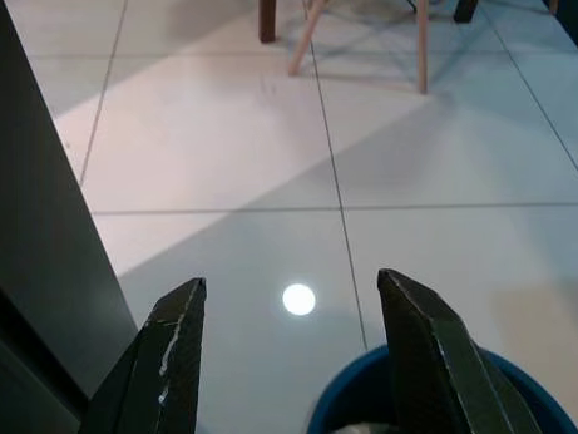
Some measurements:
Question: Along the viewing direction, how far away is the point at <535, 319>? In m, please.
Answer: 0.916

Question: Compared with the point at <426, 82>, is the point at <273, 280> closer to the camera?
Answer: yes

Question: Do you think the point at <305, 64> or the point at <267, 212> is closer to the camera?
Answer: point at <267, 212>

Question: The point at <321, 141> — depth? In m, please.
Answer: 1.143

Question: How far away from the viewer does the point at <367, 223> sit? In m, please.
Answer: 1.012

